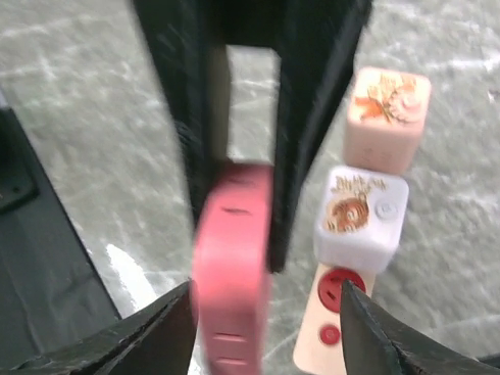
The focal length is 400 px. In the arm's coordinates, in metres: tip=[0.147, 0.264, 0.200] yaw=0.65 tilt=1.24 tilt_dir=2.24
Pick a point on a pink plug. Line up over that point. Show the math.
Pink plug: pixel (231, 278)
Going straight down, the gripper lands at: (266, 292)
Offset right in the picture: about -0.003 m
Offset up in the picture: about -0.009 m (measured in the arm's xy plane; from this camera angle, the point appears above the landing spot)
Picture right, in the arm's axes = (cos(yaw), sin(yaw)) = (cos(0.65), sin(0.65)) = (0.796, 0.605)
Picture up, in the arm's axes = (-sin(yaw), cos(yaw)) = (-0.605, 0.796)
Move = offset right * picture right + offset up * picture up = -0.003 * (0.796, 0.605) + (-0.009) * (-0.605, 0.796) = (0.003, -0.009) m
Goal = tip + move = (0.147, 0.264) + (0.003, -0.009) = (0.150, 0.255) m
Distance to move = sqrt(0.003^2 + (-0.009)^2) = 0.009 m
Lined up already (within 0.02 m)? 0.009 < 0.02, so yes
